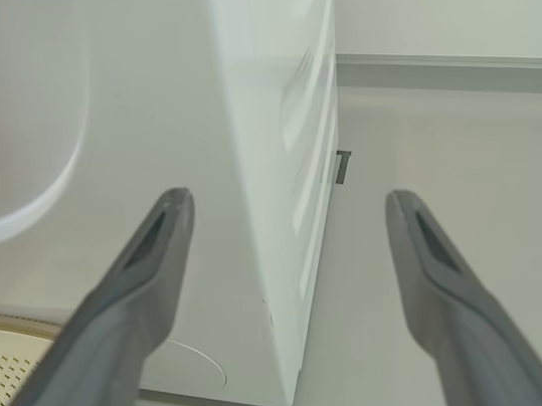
**What is the distance between the camera and pixel (222, 23)? Roughly is fine.**
The camera depth at pixel (222, 23) is 23 cm.

**Is pixel (31, 280) further away from the camera than pixel (514, 170)?**
No.

**Is pixel (63, 255) farther from the camera than pixel (15, 64)?**
Yes.

**Check whether pixel (303, 243) lies at a greater depth than pixel (37, 122).**
Yes.

**I'd like to know the distance between pixel (31, 280) and pixel (37, 122). Roughly is fine.**
Measured in 3D, the distance from pixel (31, 280) to pixel (37, 122) is 15 cm.

